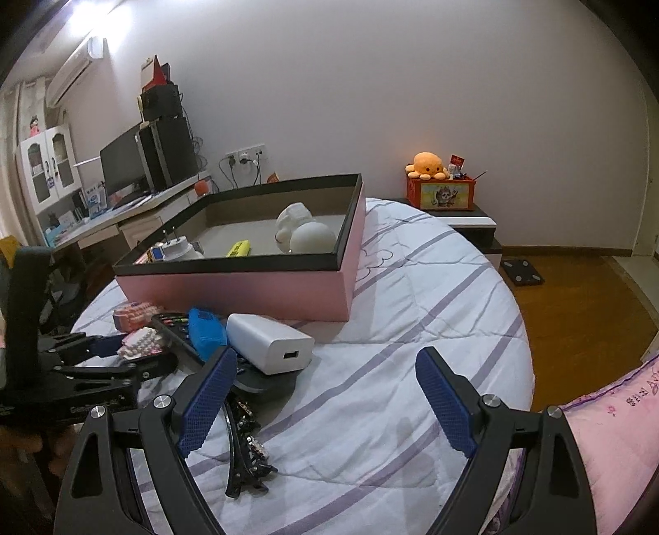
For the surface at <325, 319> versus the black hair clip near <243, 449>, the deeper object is the surface at <325, 319>.
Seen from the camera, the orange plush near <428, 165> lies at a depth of 39.2 inches.
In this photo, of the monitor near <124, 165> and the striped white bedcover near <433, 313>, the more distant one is the monitor.
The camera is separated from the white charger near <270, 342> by 5.4 inches.
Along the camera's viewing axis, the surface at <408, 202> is 48.4 inches out.
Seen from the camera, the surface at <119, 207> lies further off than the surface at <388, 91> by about 8.5 inches.
